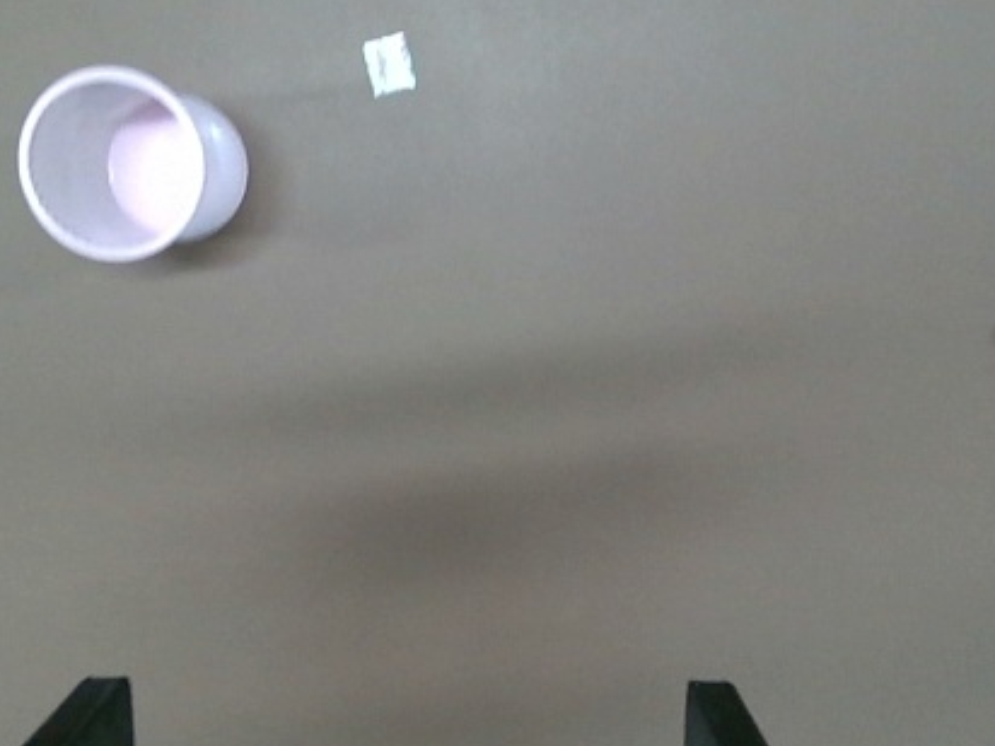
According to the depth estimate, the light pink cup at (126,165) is 21.1 in from the camera.
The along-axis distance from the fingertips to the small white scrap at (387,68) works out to 15.2 in.
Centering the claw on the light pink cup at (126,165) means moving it 7.4 in to the left and 5.3 in up.
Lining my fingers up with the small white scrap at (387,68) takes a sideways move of 1.5 in to the left.
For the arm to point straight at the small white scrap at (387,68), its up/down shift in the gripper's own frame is 7.4 in up.
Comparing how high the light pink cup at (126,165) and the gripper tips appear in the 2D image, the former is higher.
